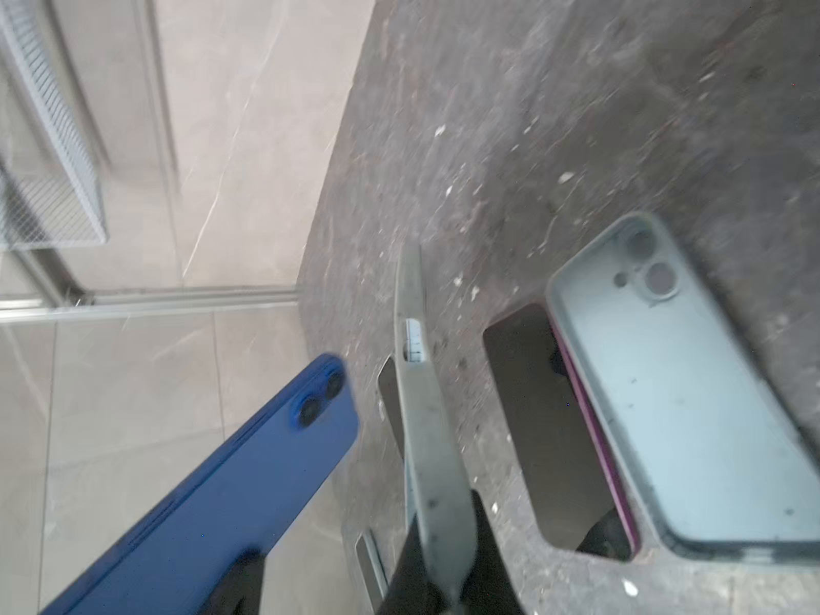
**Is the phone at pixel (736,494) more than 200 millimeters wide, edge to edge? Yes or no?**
no

